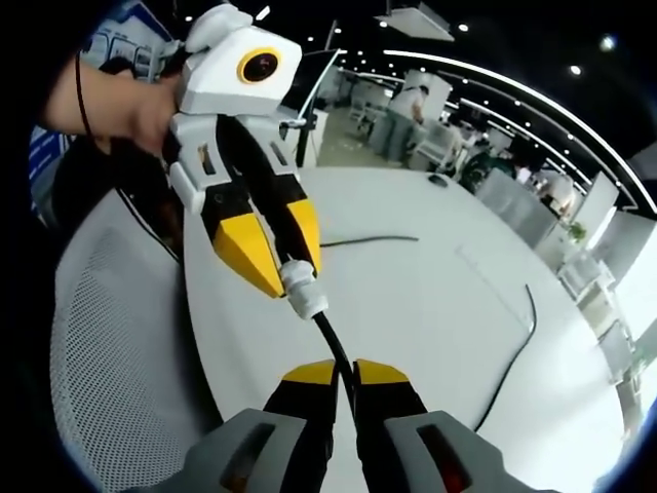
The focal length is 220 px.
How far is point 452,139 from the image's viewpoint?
7.462ft

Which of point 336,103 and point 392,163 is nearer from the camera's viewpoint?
point 392,163

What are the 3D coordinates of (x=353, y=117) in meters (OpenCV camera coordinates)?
(0.337, -3.020, 4.061)

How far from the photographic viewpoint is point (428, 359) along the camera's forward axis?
267mm

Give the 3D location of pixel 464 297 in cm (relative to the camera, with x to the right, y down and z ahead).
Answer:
(25.4, 8.4, 38.0)

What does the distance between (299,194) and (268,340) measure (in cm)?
18.9

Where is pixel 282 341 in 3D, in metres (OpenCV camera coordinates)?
(-0.068, 0.105, 0.246)

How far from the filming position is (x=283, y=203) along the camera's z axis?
125mm

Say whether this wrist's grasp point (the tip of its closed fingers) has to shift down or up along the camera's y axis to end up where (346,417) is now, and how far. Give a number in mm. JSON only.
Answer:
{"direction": "down", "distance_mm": 119}

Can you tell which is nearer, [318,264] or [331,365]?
[331,365]

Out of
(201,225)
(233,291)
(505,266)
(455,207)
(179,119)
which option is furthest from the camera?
(455,207)

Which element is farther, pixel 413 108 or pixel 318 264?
pixel 413 108

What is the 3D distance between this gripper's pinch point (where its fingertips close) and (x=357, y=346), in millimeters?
152

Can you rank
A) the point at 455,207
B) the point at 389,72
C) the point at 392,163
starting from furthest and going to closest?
the point at 389,72
the point at 392,163
the point at 455,207

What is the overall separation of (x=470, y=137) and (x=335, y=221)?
12.113 feet

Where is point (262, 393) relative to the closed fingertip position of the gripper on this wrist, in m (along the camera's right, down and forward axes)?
(-0.087, 0.089, 0.067)

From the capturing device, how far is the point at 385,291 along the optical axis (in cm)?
34.6

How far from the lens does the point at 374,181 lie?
671mm

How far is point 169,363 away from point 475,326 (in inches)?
18.99

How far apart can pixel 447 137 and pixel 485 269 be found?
267.1 cm

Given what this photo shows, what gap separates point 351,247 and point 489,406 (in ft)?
1.24

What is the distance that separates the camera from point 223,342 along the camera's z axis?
0.22 meters

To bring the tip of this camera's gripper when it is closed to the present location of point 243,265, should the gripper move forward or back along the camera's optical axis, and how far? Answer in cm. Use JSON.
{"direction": "back", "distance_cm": 2.3}

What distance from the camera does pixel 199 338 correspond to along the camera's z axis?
215 millimetres

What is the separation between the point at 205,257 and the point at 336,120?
4939 mm

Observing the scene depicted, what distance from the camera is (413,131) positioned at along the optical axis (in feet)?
9.43

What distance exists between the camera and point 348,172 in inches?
26.64
